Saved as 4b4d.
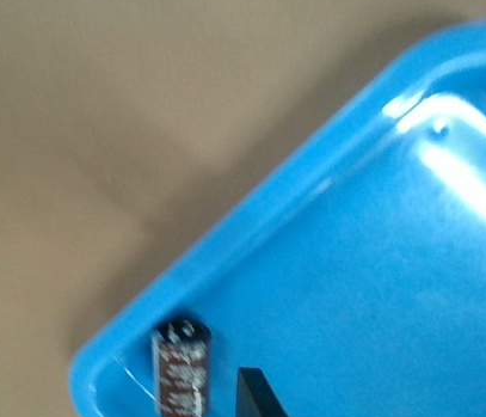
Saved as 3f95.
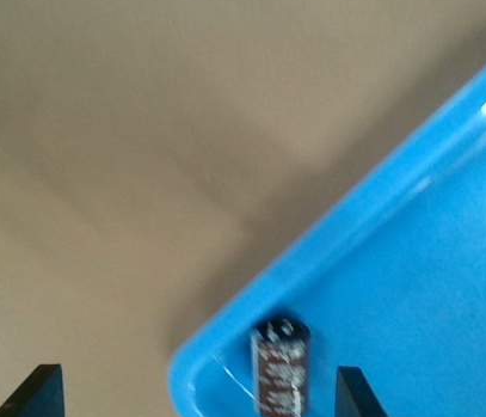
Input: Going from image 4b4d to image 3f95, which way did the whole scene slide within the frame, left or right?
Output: Right.
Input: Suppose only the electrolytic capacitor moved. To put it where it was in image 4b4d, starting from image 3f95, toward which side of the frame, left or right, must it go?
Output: Left.
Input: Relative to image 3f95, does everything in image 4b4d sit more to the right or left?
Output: Left.
